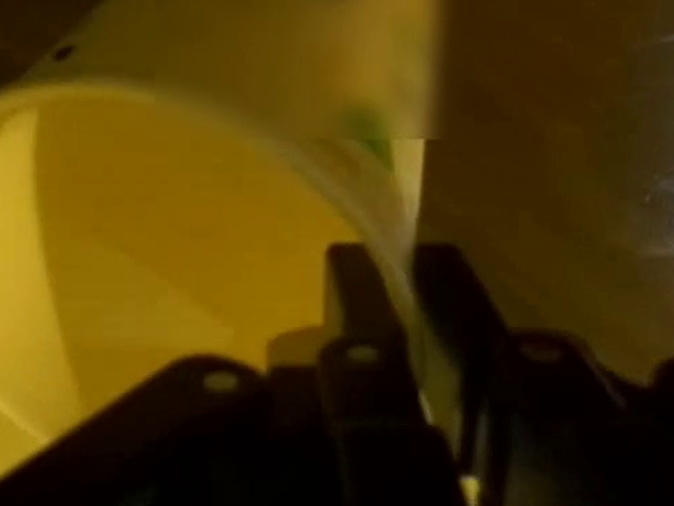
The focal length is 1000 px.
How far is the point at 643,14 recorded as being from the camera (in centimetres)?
25.8

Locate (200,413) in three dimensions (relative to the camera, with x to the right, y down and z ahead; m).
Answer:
(-0.016, 0.018, 0.113)

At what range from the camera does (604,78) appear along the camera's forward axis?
28.3cm

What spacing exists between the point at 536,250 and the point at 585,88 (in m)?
0.096

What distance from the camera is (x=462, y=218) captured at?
1.150 feet

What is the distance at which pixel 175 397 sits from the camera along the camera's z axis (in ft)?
0.382

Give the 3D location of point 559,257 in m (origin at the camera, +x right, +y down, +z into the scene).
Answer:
(0.080, 0.001, 0.378)

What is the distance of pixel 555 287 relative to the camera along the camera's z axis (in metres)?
0.398

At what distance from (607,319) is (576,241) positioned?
71 millimetres

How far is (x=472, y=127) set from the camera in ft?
0.996

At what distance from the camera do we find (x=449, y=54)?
0.273m

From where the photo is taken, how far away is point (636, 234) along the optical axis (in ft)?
1.188

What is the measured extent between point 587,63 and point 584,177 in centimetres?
5.9
